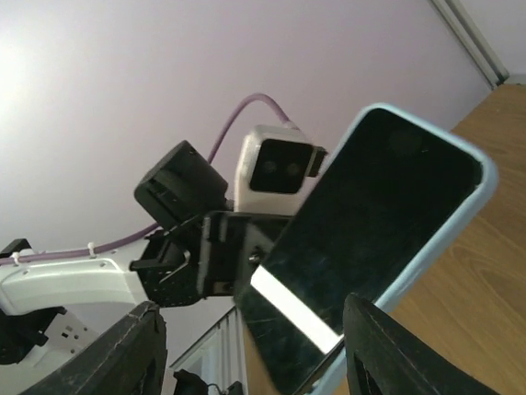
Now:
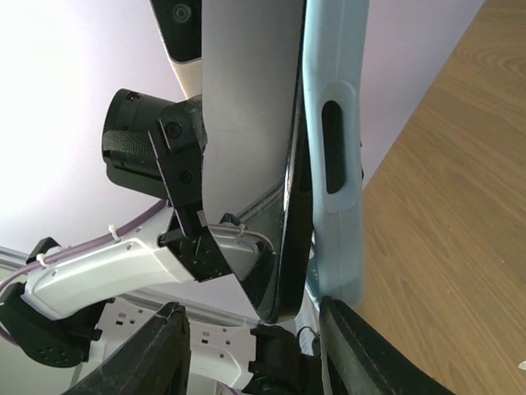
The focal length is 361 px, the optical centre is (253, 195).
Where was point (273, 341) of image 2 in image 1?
[189, 387]
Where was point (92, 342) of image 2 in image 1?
[35, 347]
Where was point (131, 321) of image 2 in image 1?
[76, 337]
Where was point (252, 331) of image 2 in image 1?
[175, 374]
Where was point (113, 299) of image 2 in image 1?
[65, 311]
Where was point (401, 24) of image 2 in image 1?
hidden
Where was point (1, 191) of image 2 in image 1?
out of view
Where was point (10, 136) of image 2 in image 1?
[0, 134]
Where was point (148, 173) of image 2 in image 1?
moved
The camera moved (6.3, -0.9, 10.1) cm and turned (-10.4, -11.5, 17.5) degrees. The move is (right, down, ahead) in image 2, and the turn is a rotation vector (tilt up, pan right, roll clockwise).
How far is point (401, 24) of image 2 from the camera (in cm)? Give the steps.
In image 1: hidden, so can't triangulate
Depth by eye ≈ 56.1 cm
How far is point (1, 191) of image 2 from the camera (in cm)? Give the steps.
In image 1: out of view, so can't triangulate
Depth by eye ≈ 68.1 cm
